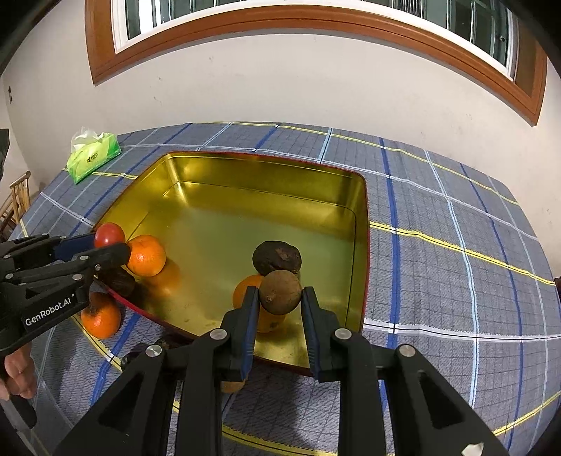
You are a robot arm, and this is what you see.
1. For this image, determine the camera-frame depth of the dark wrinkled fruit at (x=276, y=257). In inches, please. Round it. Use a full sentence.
From the lens, the dark wrinkled fruit at (x=276, y=257) is about 6 inches away.
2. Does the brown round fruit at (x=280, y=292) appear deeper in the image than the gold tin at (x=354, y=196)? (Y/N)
N
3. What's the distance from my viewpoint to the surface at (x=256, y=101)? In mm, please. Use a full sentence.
The surface at (x=256, y=101) sits 486 millimeters from the camera.
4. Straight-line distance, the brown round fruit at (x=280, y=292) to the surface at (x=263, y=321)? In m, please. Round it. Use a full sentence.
The direct distance between the brown round fruit at (x=280, y=292) and the surface at (x=263, y=321) works out to 0.03 meters.
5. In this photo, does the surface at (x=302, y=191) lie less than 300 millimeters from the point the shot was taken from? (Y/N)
Y
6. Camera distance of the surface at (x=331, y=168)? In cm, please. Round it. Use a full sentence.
The surface at (x=331, y=168) appears at a camera distance of 20 centimeters.
